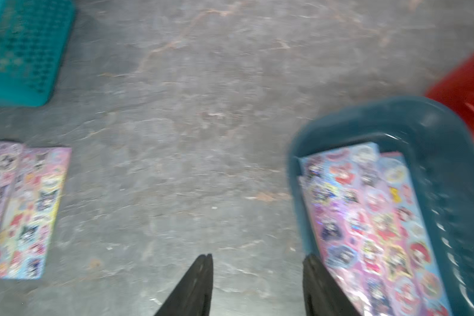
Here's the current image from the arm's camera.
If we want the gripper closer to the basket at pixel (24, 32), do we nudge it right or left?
left

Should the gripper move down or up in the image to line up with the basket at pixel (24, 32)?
up

